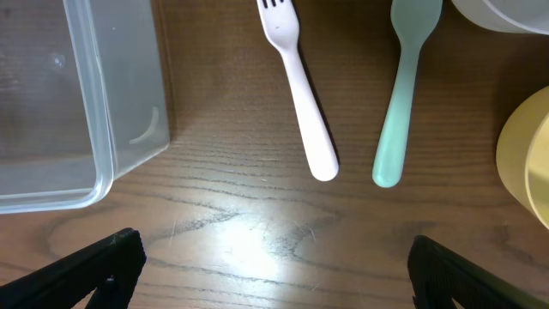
<question>please estimate depth for the yellow bowl seen at (527, 154)
Answer in cm. Leave out the unit.</question>
<answer>17.0</answer>
<question>What movement along the gripper's own three axes takes its tips to the teal spoon seen at (401, 94), in cm? Leave out the unit. Positive means right and down and forward.</question>
<answer>(9.5, -2.6, 13.3)</answer>
<question>gap between jaw tips and the white fork seen at (295, 94), in cm? Leave out the unit.</question>
<answer>14.2</answer>
<question>gripper to the yellow bowl seen at (527, 154): go left or go right?</question>
<answer>right</answer>
